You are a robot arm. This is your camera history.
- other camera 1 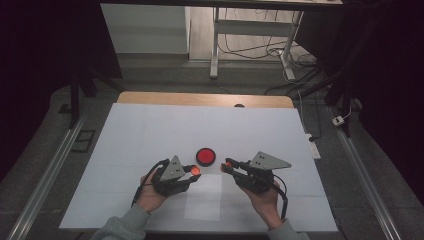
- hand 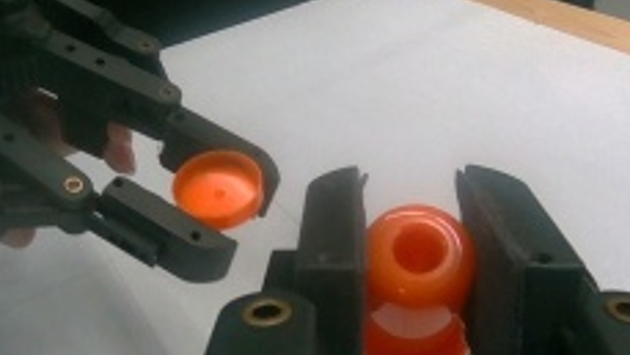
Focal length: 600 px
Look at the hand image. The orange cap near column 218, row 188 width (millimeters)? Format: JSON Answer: {"answer_mm": 27}
